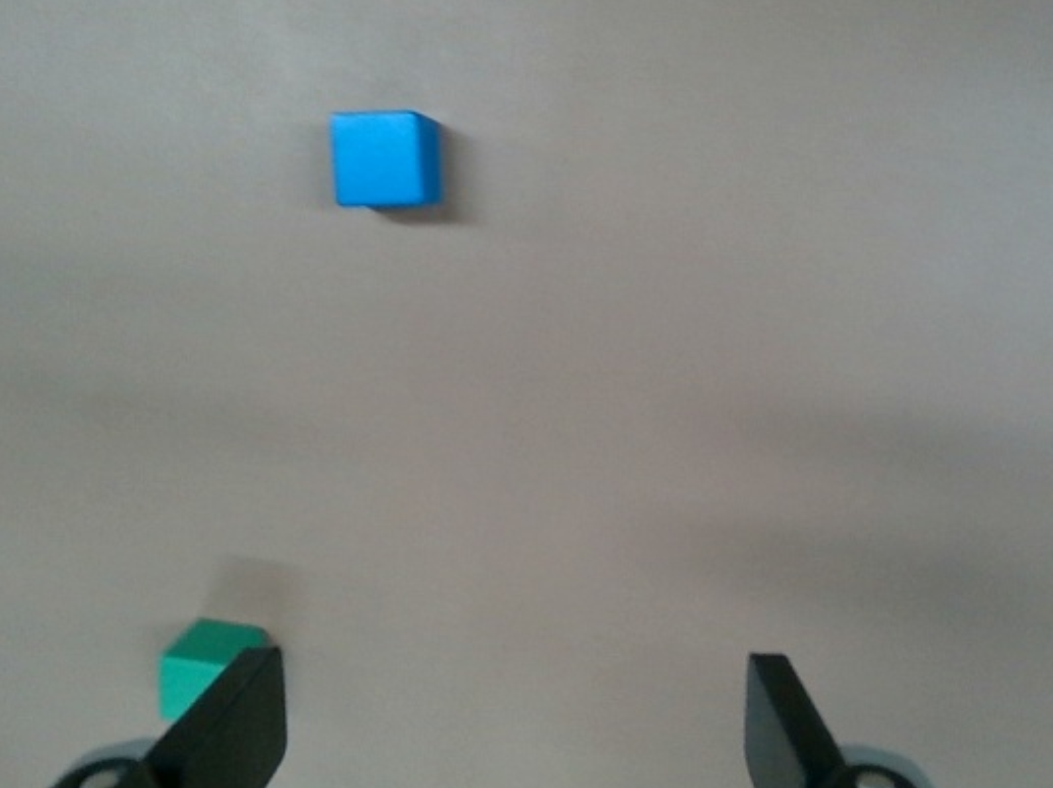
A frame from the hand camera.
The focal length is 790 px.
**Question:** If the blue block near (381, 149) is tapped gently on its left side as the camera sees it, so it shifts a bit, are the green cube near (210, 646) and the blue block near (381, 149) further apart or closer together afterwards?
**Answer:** further apart

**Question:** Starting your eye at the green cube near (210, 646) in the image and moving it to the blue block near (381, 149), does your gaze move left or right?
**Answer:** right

